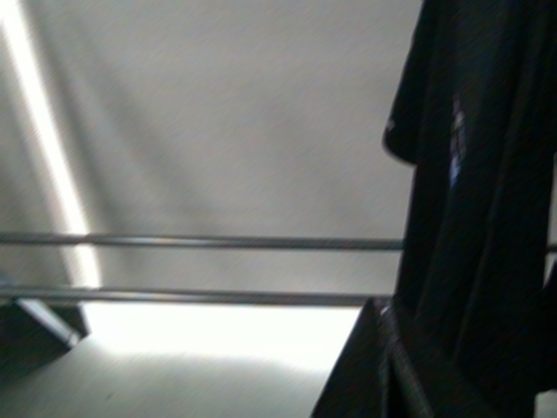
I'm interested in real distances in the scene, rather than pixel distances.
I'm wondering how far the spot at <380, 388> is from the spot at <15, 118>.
The direct distance between the spot at <15, 118> and the spot at <380, 388> works out to 1.484 m.
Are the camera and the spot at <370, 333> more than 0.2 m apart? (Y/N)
N
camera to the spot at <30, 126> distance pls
Relative to the camera, the spot at <30, 126> sits at a depth of 1.383 m.
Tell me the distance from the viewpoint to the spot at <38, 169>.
The distance from the camera to the spot at <38, 169> comes out to 1.445 m.
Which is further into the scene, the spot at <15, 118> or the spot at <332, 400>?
Out of the spot at <15, 118> and the spot at <332, 400>, the one further from the camera is the spot at <15, 118>.
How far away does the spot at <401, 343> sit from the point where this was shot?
The scene depth at the spot at <401, 343> is 0.082 m.
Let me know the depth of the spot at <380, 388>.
The distance from the camera to the spot at <380, 388> comes out to 0.074 m.
